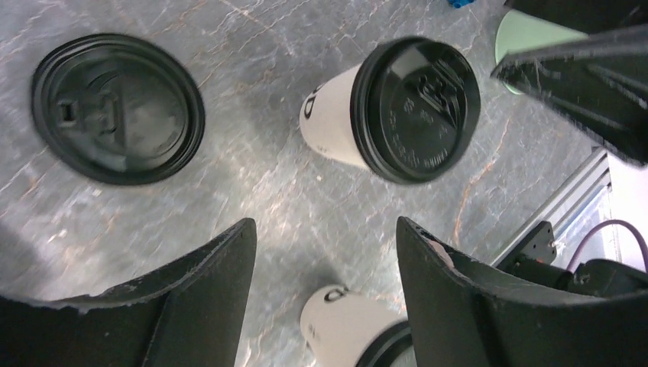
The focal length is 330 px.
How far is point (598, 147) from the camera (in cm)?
56.8
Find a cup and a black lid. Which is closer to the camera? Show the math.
Cup: at (356, 334), depth ≈ 23.0 cm
Black lid: at (415, 99), depth ≈ 18.8 cm
Compare the depths: 18.8 < 23.0
Answer: black lid
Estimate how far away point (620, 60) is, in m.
0.134
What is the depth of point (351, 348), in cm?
22.2
